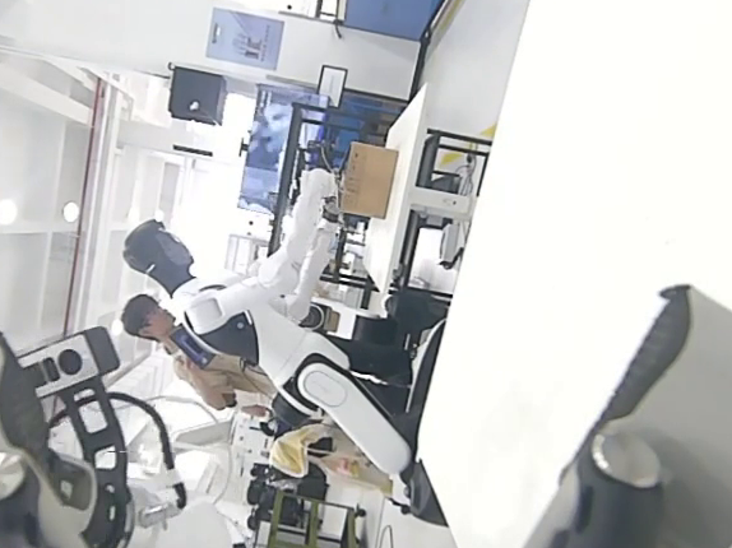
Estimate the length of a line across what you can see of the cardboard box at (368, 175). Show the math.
Actual size ≈ 22.7 cm
Opposite edges: (362, 215), (374, 146)
Size in pixels = sqrt((374 - 362)^2 + (215 - 146)^2) = 70 px
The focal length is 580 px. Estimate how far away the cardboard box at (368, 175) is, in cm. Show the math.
Depth = focal length * actual size / size in pixels = 580 * 22.7 / 70 = 188.1 cm
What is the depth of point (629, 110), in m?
0.35
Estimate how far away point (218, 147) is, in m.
5.52
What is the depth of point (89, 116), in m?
5.01
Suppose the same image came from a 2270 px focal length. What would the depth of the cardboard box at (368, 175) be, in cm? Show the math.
Depth = focal length * actual size / size in pixels = 2270 * 22.7 / 70 = 736.1 cm
